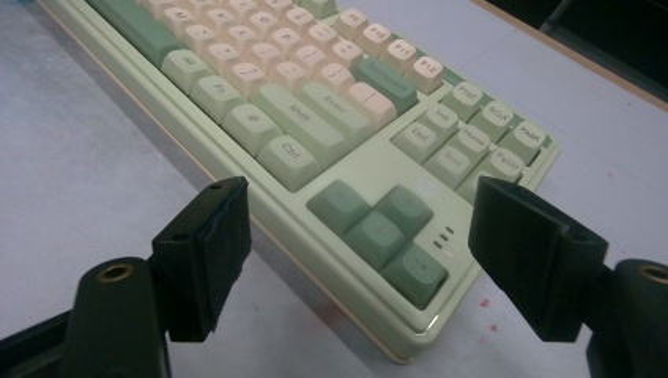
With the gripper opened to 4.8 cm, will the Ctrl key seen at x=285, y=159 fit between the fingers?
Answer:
yes
